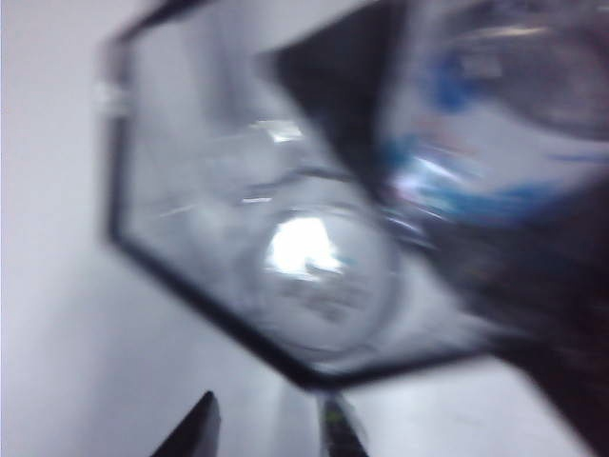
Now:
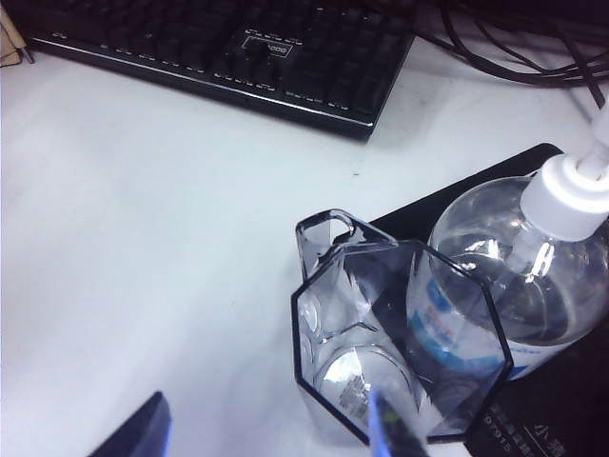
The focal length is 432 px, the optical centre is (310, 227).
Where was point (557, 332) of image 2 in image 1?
out of view
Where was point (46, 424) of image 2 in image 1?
out of view
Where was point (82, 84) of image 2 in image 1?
out of view
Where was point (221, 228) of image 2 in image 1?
[71, 58]
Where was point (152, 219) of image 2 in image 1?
out of view
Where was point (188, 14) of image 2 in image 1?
out of view
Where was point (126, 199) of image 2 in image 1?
out of view
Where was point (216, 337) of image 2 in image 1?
[80, 225]
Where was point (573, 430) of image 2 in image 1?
out of view
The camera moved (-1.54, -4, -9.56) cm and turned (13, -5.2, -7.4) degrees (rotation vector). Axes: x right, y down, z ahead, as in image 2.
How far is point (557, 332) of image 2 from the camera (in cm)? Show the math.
Same point in image 1: out of view, so can't triangulate
Depth by eye ≈ 19.2 cm
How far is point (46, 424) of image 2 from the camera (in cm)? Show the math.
Same point in image 1: out of view, so can't triangulate
Depth by eye ≈ 23.2 cm
